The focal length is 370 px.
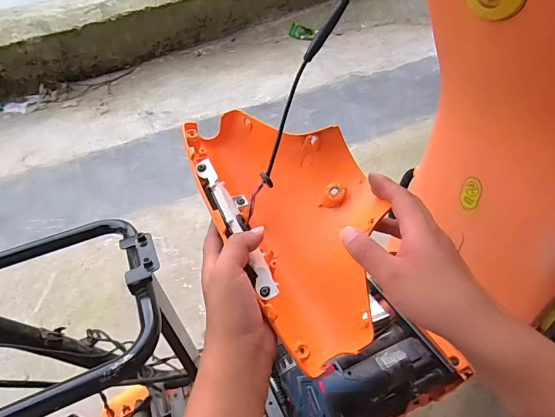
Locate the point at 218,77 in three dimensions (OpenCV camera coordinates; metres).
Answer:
(-0.301, -0.673, 1.913)

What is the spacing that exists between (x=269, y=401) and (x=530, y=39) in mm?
599

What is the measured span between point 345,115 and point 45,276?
1298mm

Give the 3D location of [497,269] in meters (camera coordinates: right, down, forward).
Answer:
(0.333, 0.092, 0.563)

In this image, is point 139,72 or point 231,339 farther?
point 139,72

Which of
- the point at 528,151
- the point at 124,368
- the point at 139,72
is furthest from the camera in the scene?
the point at 139,72

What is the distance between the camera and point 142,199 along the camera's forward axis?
1306mm

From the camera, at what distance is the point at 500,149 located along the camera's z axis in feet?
1.710

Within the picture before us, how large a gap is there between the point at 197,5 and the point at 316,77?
770mm

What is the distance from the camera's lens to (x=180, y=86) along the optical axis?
1.869 m

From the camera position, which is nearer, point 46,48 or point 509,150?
point 509,150

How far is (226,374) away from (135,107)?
1.696 meters

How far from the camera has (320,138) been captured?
41.3 cm

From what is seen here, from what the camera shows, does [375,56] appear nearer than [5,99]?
No

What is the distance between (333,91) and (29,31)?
144.5 centimetres

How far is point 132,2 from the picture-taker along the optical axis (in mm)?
1889

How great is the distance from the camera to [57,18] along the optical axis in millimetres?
1813

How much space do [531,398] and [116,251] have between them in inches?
41.85

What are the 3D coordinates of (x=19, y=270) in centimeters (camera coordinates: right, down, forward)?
(-75.6, 18.3, 109.3)

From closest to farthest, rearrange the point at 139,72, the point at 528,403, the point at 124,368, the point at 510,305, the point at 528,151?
the point at 528,403, the point at 124,368, the point at 528,151, the point at 510,305, the point at 139,72

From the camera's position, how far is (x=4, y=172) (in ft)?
4.713

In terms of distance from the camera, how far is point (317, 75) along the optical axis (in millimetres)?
1913

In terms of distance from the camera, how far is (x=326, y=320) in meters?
0.368
